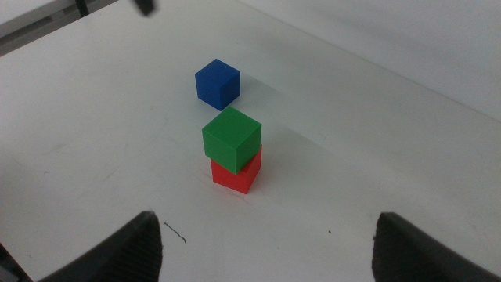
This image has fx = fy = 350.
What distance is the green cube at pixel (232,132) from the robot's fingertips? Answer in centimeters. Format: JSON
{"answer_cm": 29.9}
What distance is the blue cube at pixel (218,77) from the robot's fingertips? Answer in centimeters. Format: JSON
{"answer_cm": 43.7}
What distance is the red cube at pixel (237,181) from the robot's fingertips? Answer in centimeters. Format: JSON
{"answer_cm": 34.4}
